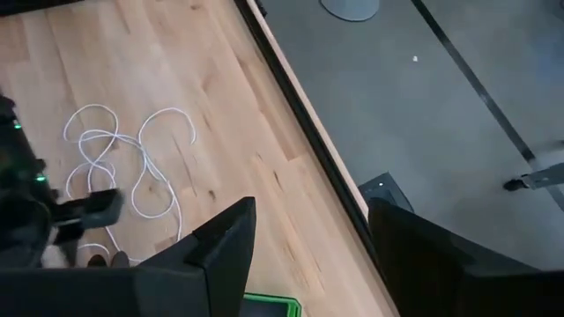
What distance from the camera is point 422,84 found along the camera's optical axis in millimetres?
1692

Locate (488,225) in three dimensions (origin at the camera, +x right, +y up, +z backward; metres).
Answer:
(1.037, -0.342, -1.453)

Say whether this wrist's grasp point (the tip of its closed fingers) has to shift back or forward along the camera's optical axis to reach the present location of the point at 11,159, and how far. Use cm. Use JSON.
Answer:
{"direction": "forward", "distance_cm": 15.9}

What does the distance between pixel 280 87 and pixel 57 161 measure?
1.369 feet

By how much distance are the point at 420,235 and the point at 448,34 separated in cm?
224.1

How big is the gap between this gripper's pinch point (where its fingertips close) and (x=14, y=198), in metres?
0.319

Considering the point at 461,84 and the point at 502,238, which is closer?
the point at 502,238

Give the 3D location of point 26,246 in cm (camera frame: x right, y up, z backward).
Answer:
(-23.5, -7.8, -25.4)

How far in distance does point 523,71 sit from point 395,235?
2420 millimetres

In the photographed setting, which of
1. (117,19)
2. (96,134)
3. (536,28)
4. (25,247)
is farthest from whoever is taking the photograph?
(536,28)

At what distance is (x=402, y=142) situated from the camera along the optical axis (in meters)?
1.540

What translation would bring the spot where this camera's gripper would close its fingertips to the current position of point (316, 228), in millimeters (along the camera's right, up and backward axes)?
(42, -104, -398)

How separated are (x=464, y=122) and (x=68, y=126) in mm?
1838

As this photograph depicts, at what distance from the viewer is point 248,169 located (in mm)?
521

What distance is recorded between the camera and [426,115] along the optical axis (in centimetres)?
162.1

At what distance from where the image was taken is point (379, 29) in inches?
70.16

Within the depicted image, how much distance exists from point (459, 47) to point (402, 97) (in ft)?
2.062

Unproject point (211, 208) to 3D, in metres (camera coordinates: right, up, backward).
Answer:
(-0.129, -0.084, -0.489)

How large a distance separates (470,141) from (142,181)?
1.721 m

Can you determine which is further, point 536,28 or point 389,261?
point 536,28

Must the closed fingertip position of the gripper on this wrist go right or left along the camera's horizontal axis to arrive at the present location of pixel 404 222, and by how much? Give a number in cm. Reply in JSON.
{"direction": "right", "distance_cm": 2.2}

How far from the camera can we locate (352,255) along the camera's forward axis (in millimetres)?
502

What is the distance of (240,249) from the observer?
8.3cm

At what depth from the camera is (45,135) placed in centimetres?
48.4

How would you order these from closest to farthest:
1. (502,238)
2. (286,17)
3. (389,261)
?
(389,261), (502,238), (286,17)

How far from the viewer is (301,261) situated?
1.592ft

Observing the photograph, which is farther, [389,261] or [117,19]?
[117,19]
